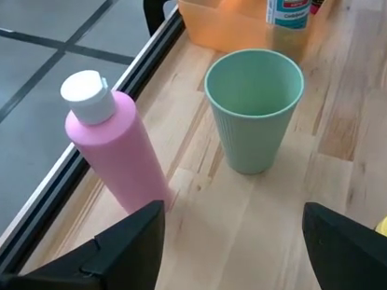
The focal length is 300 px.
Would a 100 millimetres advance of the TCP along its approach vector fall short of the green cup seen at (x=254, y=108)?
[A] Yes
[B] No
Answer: A
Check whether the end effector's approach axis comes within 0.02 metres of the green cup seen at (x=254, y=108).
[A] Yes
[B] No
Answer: B
